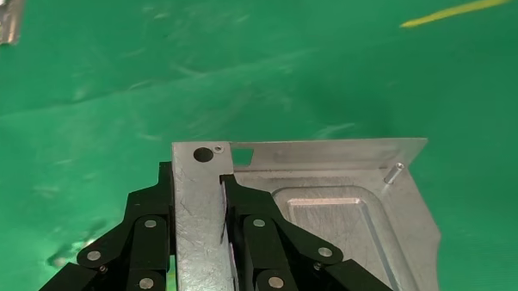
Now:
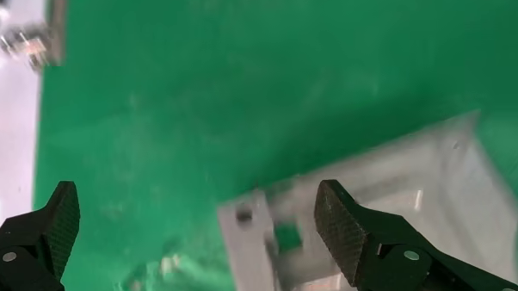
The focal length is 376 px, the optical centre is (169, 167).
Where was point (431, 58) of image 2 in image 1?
[336, 85]
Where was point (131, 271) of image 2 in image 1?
[57, 248]
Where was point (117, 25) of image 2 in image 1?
[73, 18]
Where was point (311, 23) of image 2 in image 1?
[246, 42]
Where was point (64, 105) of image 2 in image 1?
[12, 87]
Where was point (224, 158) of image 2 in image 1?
[155, 153]
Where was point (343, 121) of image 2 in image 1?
[260, 131]
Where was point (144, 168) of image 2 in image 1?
[82, 154]
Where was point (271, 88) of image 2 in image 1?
[204, 94]
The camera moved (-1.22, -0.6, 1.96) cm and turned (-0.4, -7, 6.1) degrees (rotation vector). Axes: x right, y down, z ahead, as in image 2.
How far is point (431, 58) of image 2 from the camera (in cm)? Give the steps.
Match in image 1: (336, 85)
Lens distortion: small
Corrected for the turn = (336, 85) rotated by (0.4, 7, -6.1) degrees = (384, 56)
Parallax in x = 384 − 431 = -47 px
Pixels from centre = 384 − 169 = 215 px
Depth = (focal length × move right − pixels from centre × move ahead) / parallax = (376 × (-1.22) − 215 × 1.96) / (-47) = (-458.72 − 421.4) / (-47) = -880.12 / (-47) = 18.7 cm
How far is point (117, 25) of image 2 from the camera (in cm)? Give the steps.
Match in image 1: (73, 18)
Lens distortion: small
Corrected for the turn = (73, 18) rotated by (0.4, 7, -6.1) degrees = (105, 27)
Parallax in x = 105 − 117 = -12 px
Pixels from centre = 105 − 169 = -64 px
Depth = (focal length × move right − pixels from centre × move ahead) / parallax = (376 × (-1.22) − (-64) × 1.96) / (-12) = (-458.72 − (-125.44)) / (-12) = -333.28 / (-12) = 27.8 cm
